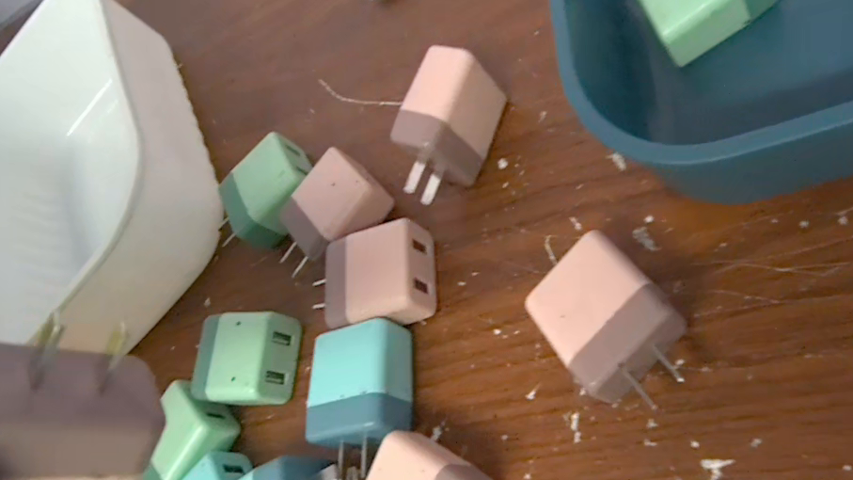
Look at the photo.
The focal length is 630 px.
**Is the blue box at [359, 391] small enough across to fit a 10 cm opening?
(1) No (2) Yes**
2

**Estimate the true distance between the pale pink plug at [609, 324] and the blue box at [359, 391].
(1) 4.7 cm (2) 11.7 cm (3) 3.0 cm (4) 7.4 cm**
2

**Next: the blue box at [359, 391] or the pale pink plug at [609, 324], which is closer to the camera?
(1) the blue box (2) the pale pink plug**
2

